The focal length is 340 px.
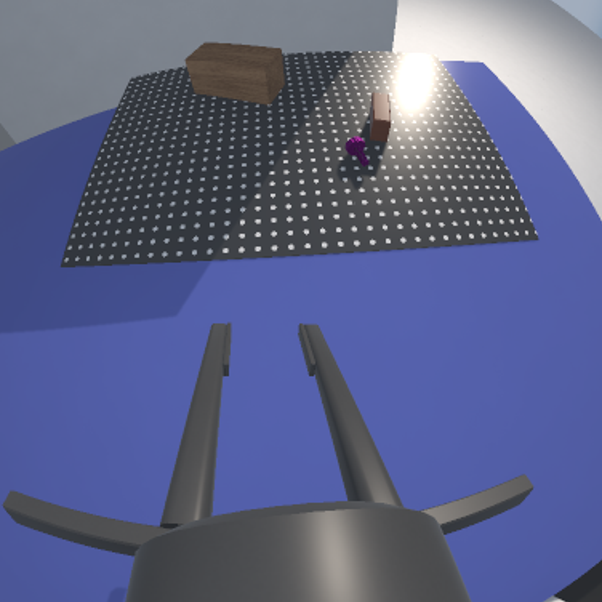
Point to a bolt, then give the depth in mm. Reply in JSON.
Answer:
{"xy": [357, 149], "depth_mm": 283}

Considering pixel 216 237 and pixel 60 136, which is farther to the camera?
pixel 60 136

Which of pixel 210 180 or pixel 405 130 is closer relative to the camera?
pixel 210 180

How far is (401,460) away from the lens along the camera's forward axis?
209mm

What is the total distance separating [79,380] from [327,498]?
20.4cm

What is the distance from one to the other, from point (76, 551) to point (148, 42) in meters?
0.827

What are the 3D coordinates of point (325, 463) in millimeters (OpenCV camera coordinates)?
(19, 109, 209)

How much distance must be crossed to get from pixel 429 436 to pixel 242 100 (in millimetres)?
375

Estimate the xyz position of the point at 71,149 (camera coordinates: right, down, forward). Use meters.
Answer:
(-0.281, -0.180, 0.315)

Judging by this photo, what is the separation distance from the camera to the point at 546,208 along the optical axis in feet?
0.911

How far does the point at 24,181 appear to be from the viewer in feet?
0.983

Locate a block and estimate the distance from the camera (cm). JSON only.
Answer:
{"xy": [380, 117], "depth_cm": 27.9}

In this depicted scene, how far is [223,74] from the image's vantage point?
0.986 ft

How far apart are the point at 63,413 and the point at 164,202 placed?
0.682ft

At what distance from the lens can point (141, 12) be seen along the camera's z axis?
1.412 ft

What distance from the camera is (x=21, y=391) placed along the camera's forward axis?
0.216 metres

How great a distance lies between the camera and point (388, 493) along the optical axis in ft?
0.228

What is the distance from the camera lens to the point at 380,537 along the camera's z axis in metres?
0.039
